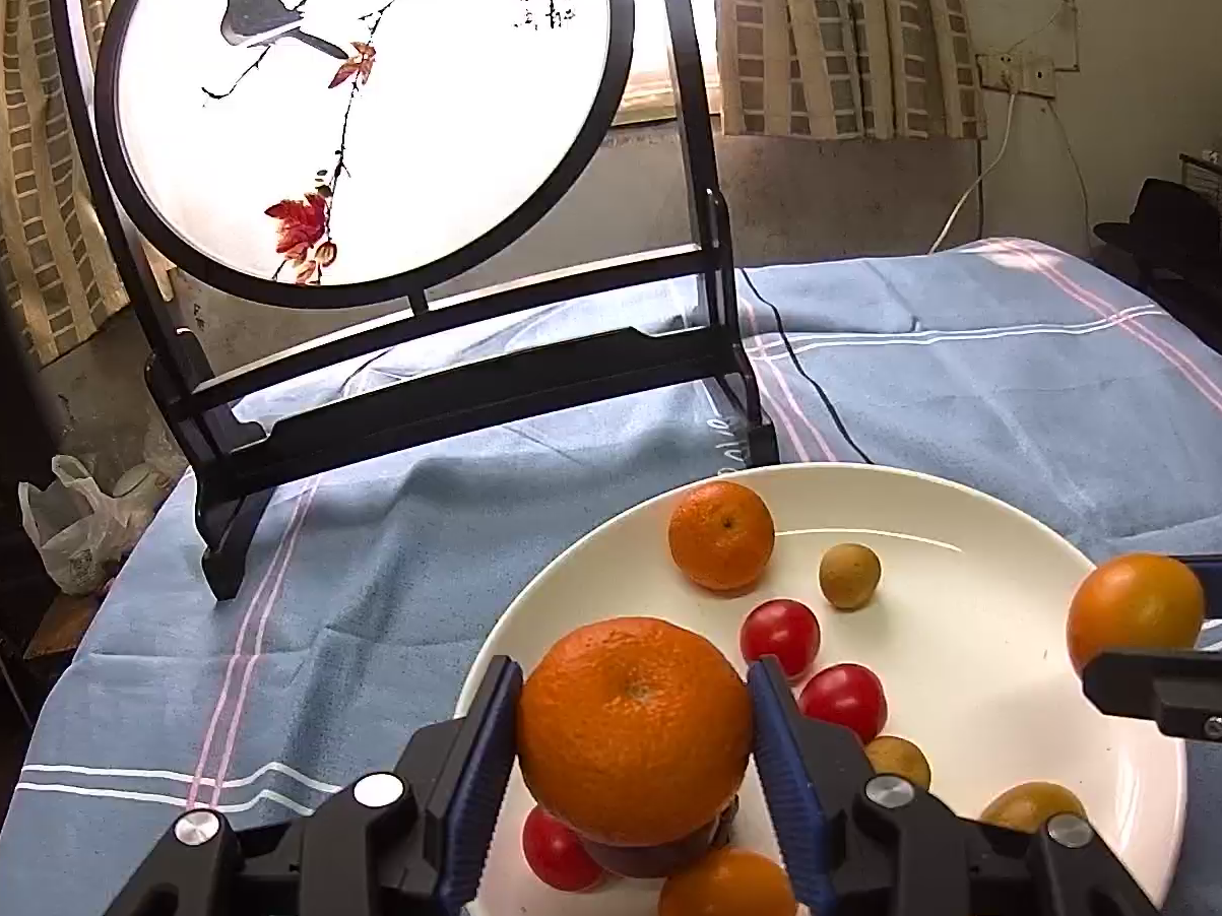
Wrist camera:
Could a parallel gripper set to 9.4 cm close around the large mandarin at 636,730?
yes
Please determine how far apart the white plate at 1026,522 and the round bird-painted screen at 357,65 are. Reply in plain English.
It comes to 38.5 cm.
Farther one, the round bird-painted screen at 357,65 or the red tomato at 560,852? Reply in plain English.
The round bird-painted screen sits farther back.
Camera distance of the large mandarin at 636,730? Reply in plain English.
That's 9.8 cm.
